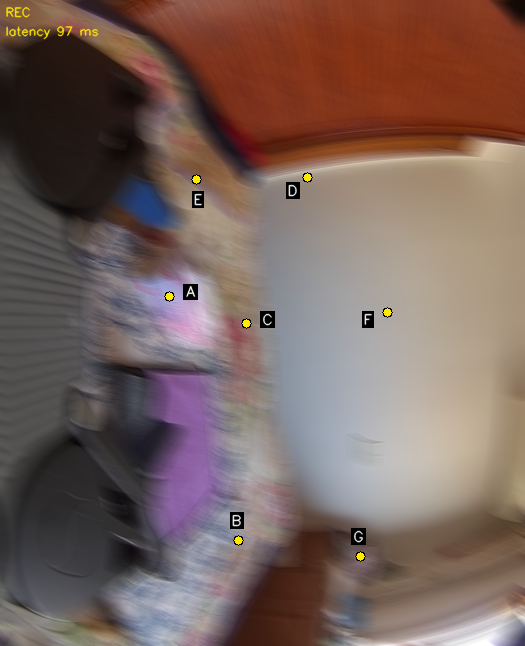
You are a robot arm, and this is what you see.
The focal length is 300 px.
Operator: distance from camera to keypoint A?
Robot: 42 centimeters from the camera.
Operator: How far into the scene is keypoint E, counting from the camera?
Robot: The camera is 66 centimeters from keypoint E.
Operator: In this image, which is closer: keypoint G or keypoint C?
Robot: That's keypoint C.
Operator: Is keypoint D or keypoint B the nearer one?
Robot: Looks like keypoint B.
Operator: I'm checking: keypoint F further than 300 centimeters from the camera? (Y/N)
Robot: N
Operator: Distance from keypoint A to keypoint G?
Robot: The distance is about 191 centimeters.
